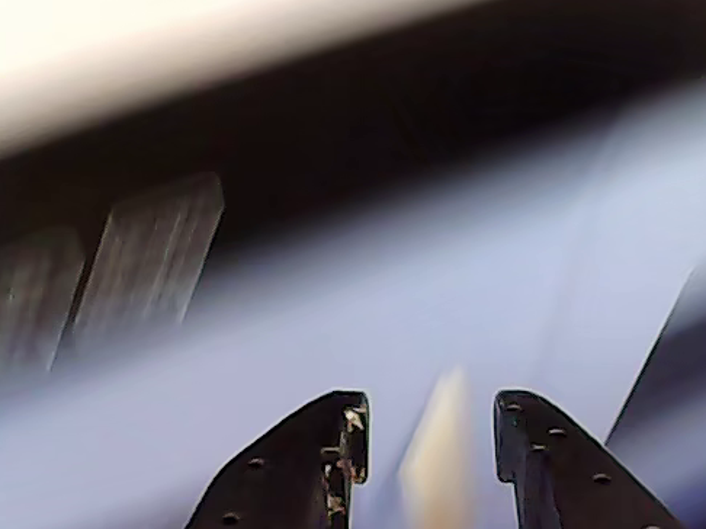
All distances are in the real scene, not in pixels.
- From the spot at (451,48), how far is the spot at (320,39)?
- 0.029 m.
- From the spot at (315,93), how far is the spot at (340,69)?
- 0.007 m.
- From the spot at (185,99), how far is the spot at (195,138)?
- 0.008 m.
- Where along the depth axis is the spot at (320,39), counting from the camera?
- 0.185 m.
- Depth of the spot at (340,69) from the viewer?
- 0.189 m.
- Is distance camera to the spot at (315,93) smaller than 0.31 m? (Y/N)
- Y.
- From where this photo was taken, how far away is the spot at (167,125)?
- 0.182 m.
